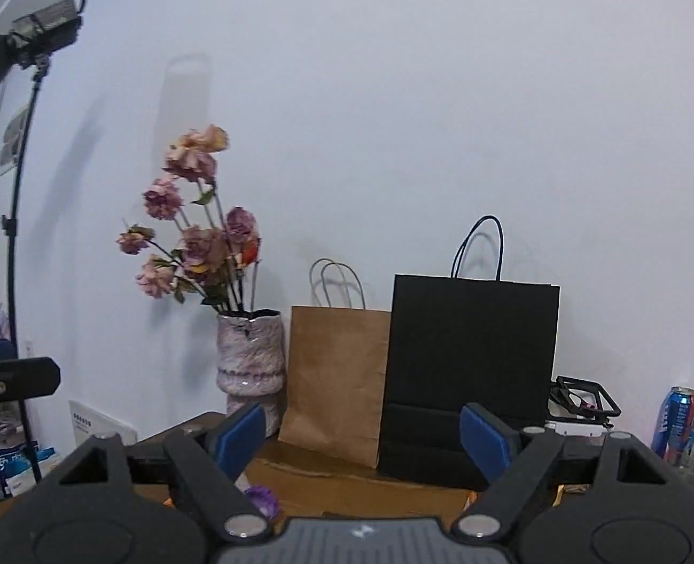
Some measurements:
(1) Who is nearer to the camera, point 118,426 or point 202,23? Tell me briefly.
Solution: Point 202,23 is closest.
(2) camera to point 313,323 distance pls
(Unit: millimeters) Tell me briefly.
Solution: About 722 mm.
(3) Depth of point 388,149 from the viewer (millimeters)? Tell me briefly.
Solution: Looks like 710 mm.
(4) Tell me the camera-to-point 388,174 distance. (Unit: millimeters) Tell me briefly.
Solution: Somewhere near 710 mm.
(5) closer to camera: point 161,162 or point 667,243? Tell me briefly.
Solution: That's point 667,243.
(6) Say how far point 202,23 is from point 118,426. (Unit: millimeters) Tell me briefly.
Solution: About 1220 mm.
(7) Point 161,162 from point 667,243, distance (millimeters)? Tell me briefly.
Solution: Close to 1144 mm.
